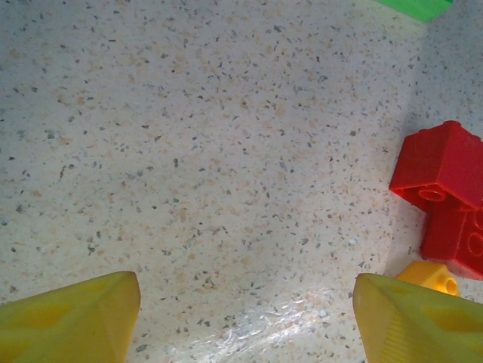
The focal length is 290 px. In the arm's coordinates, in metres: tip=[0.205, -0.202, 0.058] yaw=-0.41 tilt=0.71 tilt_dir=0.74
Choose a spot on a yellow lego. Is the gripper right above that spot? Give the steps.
Yellow lego: at (430, 276)
Going straight down, the gripper lands at: (211, 269)
Gap right in the picture ≈ 0.114 m
Gap up in the picture ≈ -0.005 m
Picture right, in the arm's axes = (cos(yaw), sin(yaw)) = (cos(-0.41), sin(-0.41)) = (0.917, -0.399)
Picture up, in the arm's axes = (-sin(yaw), cos(yaw)) = (0.399, 0.917)
Move = gap right × picture right + gap up × picture up = 0.114 × (0.917, -0.399) + (-0.005) × (0.399, 0.917) = (0.103, -0.050) m
Target = tip + move = (0.205, -0.202) + (0.103, -0.050) = (0.308, -0.252) m
Distance to move = √(0.103² + (-0.050)²) = 0.114 m
Lined up (within 0.02 m)? 0.114 ≥ 0.02, so no
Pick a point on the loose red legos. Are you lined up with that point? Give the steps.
Loose red legos: at (441, 162)
Going straight down, the gripper lands at: (211, 269)
Gap right in the picture ≈ 0.112 m
Gap up in the picture ≈ 0.053 m
Picture right, in the arm's axes = (cos(yaw), sin(yaw)) = (cos(-0.41), sin(-0.41)) = (0.917, -0.399)
Picture up, in the arm's axes = (-sin(yaw), cos(yaw)) = (0.399, 0.917)
Move = gap right × picture right + gap up × picture up = 0.112 × (0.917, -0.399) + 0.053 × (0.399, 0.917) = (0.124, 0.004) m
Target = tip + move = (0.205, -0.202) + (0.124, 0.004) = (0.329, -0.198) m
Distance to move = √(0.124² + 0.004²) = 0.124 m
Lined up (within 0.02 m)? 0.124 ≥ 0.02, so no
